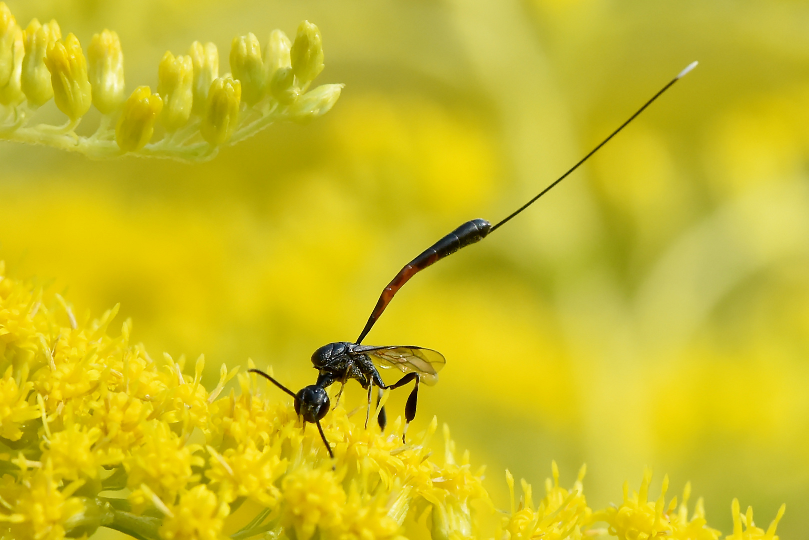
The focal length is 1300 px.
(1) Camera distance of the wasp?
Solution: 2.6 inches
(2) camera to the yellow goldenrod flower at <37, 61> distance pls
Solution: 2.2 inches
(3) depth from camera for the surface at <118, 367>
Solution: 2.2 inches
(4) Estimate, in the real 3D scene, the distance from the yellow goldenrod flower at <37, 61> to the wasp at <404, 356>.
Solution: 0.9 inches
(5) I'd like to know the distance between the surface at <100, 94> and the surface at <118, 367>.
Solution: 0.5 inches
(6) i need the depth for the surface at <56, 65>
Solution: 2.2 inches
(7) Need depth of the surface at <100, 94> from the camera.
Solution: 2.3 inches
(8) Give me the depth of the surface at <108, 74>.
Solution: 2.3 inches
